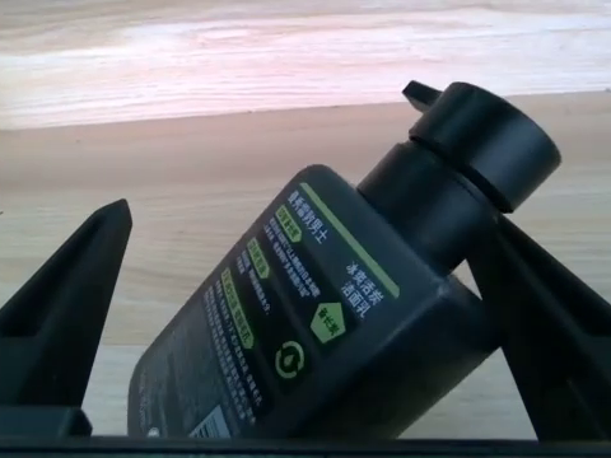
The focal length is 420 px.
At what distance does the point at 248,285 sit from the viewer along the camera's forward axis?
3.95 inches

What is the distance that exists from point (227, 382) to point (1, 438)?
50 mm

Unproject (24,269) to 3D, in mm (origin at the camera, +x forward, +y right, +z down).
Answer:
(255, -186, 27)

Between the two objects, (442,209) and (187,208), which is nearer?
(442,209)

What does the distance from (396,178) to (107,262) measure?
0.235 ft

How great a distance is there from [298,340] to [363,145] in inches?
12.80

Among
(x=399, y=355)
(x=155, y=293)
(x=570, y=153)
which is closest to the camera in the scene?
(x=399, y=355)

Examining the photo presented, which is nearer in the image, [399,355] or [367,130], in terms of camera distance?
[399,355]

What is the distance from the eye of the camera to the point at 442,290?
0.074m

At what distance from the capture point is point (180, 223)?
302 mm

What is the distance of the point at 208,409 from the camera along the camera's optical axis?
3.72 inches

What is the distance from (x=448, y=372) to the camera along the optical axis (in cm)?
8.3

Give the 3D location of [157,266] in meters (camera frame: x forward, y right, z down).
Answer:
(0.260, -0.097, 0.025)

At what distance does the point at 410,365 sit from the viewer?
3.09 inches

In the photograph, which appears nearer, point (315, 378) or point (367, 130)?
point (315, 378)

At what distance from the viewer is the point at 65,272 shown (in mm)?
86

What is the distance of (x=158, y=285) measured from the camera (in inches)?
9.58

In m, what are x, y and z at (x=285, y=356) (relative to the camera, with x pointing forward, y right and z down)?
(0.086, -0.004, 0.027)

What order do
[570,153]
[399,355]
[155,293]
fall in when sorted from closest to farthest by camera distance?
[399,355] → [155,293] → [570,153]

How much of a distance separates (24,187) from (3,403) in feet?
1.206

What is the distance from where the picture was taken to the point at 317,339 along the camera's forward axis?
3.27 inches

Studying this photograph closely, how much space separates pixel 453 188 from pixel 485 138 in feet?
0.036

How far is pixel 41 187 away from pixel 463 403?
36.8 centimetres
